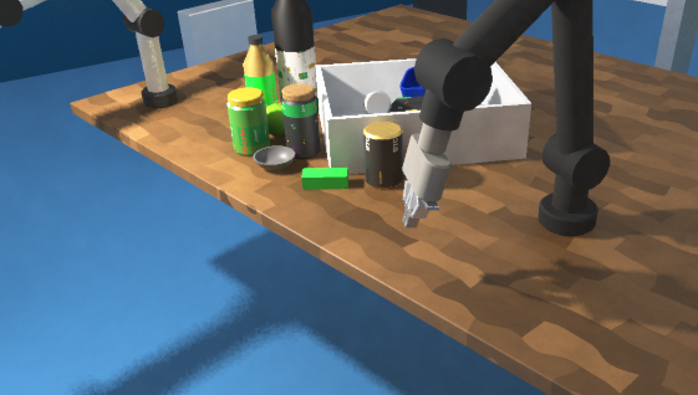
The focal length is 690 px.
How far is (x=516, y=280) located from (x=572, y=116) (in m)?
0.27

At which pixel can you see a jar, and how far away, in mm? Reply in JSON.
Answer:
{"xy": [301, 119], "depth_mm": 1388}

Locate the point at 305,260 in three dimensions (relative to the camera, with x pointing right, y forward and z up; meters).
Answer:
(-0.161, 2.588, -0.235)

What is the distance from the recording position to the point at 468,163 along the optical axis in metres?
1.39

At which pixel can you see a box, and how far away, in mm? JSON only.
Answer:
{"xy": [325, 178], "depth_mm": 1314}

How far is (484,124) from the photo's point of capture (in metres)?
1.35

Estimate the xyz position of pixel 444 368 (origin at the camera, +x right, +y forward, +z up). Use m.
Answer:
(0.291, 2.058, -0.519)

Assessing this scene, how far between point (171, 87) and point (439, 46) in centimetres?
96.7

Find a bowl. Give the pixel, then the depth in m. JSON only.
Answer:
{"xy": [274, 158], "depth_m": 1.435}

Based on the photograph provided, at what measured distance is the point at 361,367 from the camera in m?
2.08

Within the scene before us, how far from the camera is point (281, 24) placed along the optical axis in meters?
1.52

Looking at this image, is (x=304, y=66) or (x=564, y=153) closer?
(x=564, y=153)

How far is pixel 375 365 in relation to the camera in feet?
6.84

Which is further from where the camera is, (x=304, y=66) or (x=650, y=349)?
(x=304, y=66)

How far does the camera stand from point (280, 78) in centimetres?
159.4

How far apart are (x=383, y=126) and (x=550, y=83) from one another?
65.1cm

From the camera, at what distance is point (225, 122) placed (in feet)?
5.30

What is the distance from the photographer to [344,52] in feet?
6.58

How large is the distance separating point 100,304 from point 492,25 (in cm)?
192.9

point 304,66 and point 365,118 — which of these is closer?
point 365,118
